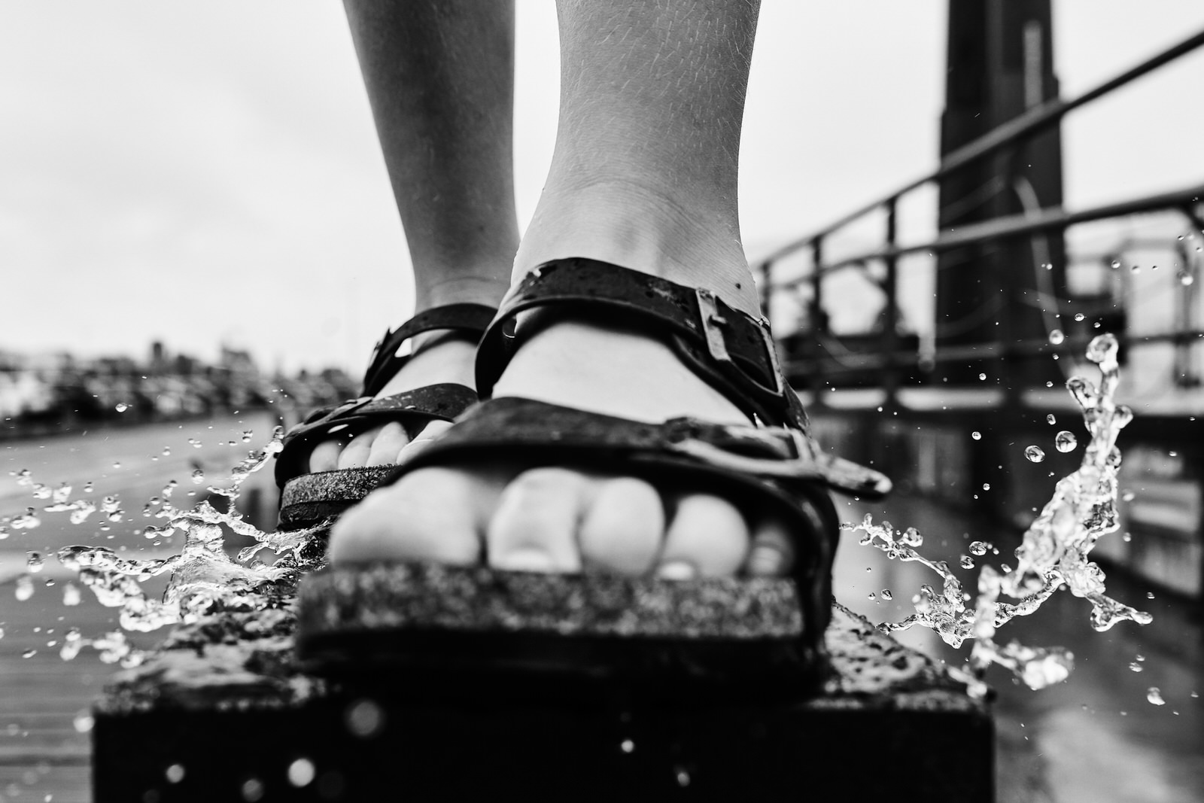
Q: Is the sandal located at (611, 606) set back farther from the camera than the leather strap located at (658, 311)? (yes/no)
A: No
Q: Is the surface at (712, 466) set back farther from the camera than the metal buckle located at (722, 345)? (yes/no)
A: No
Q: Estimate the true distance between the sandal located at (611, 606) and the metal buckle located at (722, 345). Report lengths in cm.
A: About 9.7 centimeters
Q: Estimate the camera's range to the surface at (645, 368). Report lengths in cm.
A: About 27.4 centimeters
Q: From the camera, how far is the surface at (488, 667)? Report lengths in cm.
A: About 20.3 centimeters
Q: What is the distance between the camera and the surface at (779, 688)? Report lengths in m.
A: About 0.219 meters
